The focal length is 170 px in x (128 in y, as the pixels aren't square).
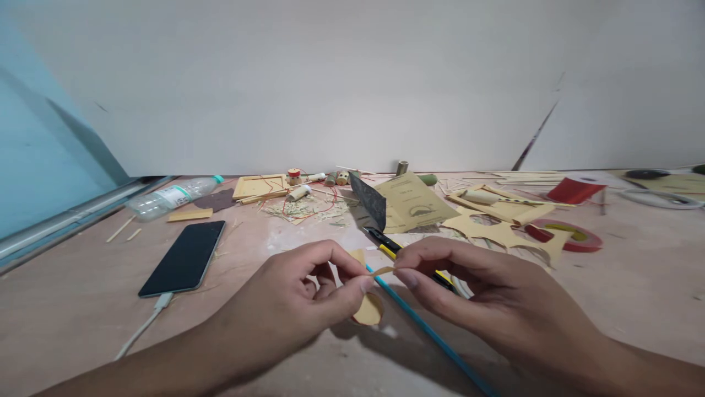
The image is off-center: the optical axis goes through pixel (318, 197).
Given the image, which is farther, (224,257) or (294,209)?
(294,209)

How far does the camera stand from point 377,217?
12.78 inches

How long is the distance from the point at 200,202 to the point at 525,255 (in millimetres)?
651

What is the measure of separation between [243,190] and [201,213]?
117 mm

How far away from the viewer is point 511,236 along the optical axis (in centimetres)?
28.8

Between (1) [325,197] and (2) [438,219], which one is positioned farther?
(1) [325,197]

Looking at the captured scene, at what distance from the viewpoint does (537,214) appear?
32.9cm

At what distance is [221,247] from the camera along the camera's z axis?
0.31 meters

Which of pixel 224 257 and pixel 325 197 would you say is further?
pixel 325 197

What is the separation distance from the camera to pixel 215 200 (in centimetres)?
45.4

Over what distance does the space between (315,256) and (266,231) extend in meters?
0.22

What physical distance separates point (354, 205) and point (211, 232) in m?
0.30

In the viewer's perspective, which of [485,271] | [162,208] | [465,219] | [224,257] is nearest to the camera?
[485,271]

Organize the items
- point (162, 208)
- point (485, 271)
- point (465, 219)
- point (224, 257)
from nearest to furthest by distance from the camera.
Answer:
point (485, 271), point (224, 257), point (465, 219), point (162, 208)

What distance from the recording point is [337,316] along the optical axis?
0.386 feet

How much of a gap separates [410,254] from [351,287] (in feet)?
0.19

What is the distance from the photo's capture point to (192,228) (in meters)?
0.34

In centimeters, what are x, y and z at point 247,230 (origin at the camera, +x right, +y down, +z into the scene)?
(-13.9, 8.7, 34.2)

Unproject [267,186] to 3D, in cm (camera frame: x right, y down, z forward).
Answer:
(-13.9, -3.7, 48.1)

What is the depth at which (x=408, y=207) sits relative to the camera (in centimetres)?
35.2

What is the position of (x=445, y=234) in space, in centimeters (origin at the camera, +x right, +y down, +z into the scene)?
(22.6, 8.8, 30.9)

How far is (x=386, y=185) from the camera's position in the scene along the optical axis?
43.8cm

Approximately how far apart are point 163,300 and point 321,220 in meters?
0.27
